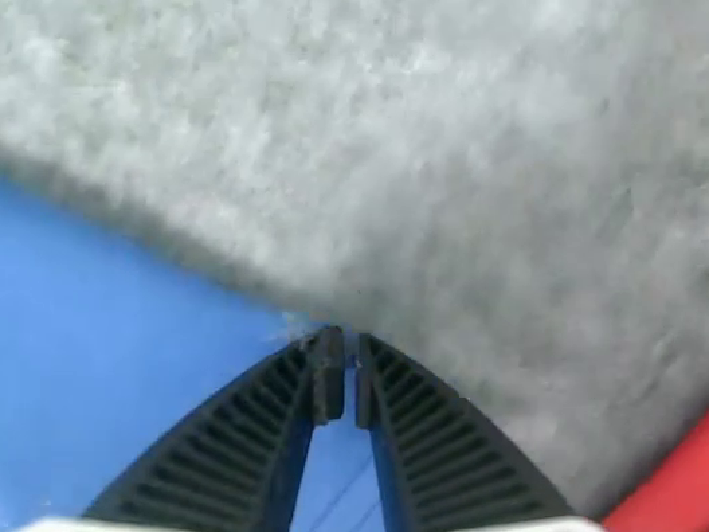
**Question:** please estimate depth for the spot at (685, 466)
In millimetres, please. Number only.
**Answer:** 132

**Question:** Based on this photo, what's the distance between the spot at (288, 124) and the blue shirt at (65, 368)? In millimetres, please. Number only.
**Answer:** 66

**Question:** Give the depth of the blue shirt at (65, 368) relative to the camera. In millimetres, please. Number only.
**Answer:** 126

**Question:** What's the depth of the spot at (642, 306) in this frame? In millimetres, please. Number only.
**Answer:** 129

